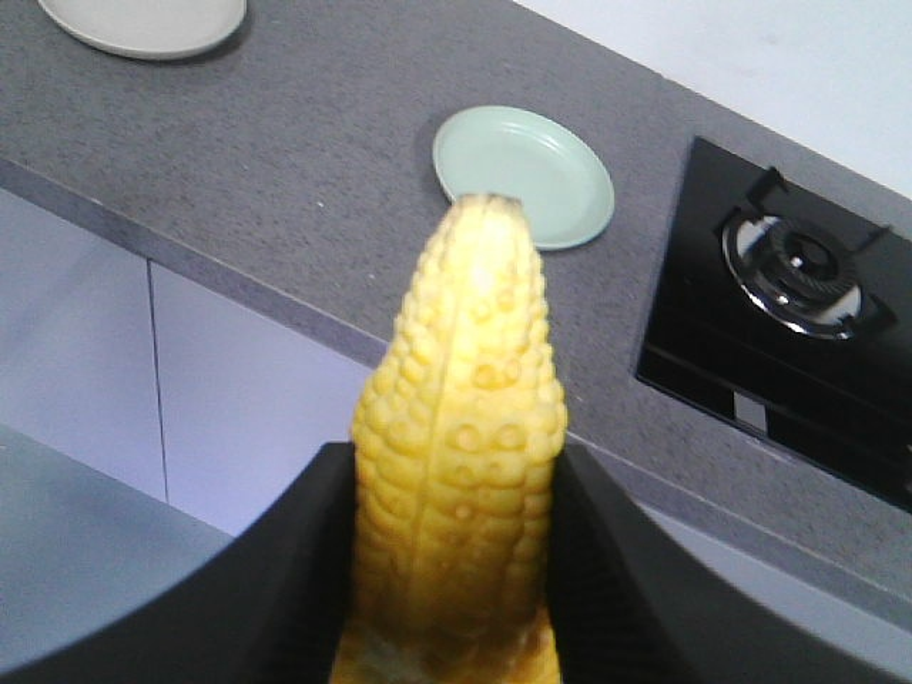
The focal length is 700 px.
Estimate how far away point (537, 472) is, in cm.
10.6
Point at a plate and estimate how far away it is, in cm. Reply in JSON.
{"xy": [505, 150], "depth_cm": 75.3}
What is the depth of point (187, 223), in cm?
59.6
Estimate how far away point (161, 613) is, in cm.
6.9
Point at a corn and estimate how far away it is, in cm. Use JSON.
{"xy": [460, 413], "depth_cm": 10.0}
